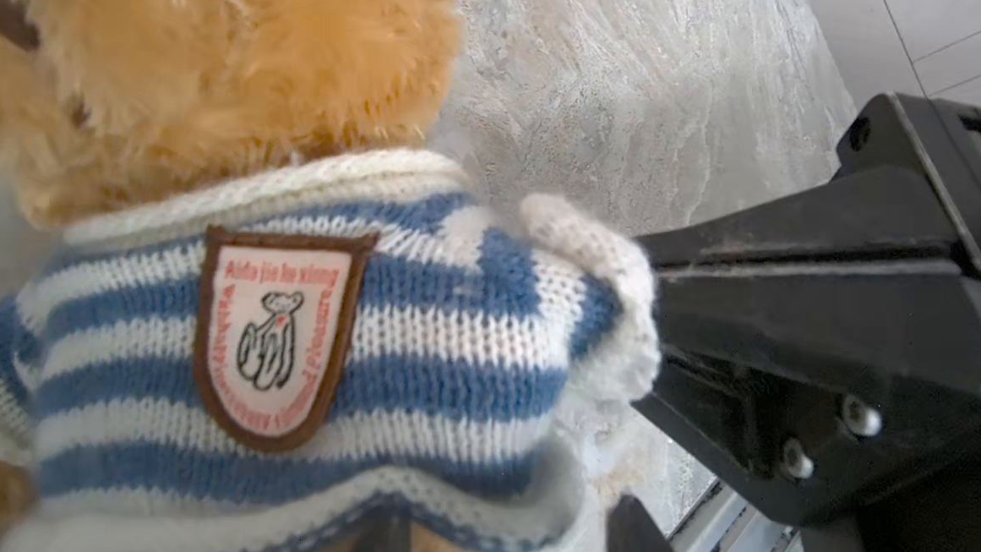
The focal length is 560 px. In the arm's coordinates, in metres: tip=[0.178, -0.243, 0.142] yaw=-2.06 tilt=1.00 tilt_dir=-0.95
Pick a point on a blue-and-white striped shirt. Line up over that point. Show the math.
Blue-and-white striped shirt: pixel (427, 349)
Spot straight below the gripper: (502, 532)
Error right in the image: about -0.017 m
Error up in the image: about 0.026 m
Image right, in the arm's axes = (cos(yaw), sin(yaw)) = (cos(-2.06), sin(-2.06)) = (-0.470, -0.883)
Image up, in the arm's axes = (-sin(yaw), cos(yaw)) = (0.883, -0.470)
Move = error right * image right + error up * image up = -0.017 * (-0.470, -0.883) + 0.026 * (0.883, -0.470) = (0.031, 0.003) m
Goal = tip + move = (0.178, -0.243) + (0.031, 0.003) = (0.209, -0.240) m
Length of the move = sqrt(0.031^2 + 0.003^2) = 0.031 m
Lined up before the move (within 0.02 m)? 0.031 >= 0.02, so no
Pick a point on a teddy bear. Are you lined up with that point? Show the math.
Teddy bear: pixel (215, 15)
Spot straight below the gripper: (502, 532)
Error right in the image: about -0.055 m
Error up in the image: about 0.086 m
Image right, in the arm's axes = (cos(yaw), sin(yaw)) = (cos(-2.06), sin(-2.06)) = (-0.470, -0.883)
Image up, in the arm's axes = (-sin(yaw), cos(yaw)) = (0.883, -0.470)
Move = error right * image right + error up * image up = -0.055 * (-0.470, -0.883) + 0.086 * (0.883, -0.470) = (0.102, 0.008) m
Goal = tip + move = (0.178, -0.243) + (0.102, 0.008) = (0.280, -0.235) m
Length of the move = sqrt(0.102^2 + 0.008^2) = 0.102 m
Lined up (within 0.02 m)? 0.102 >= 0.02, so no
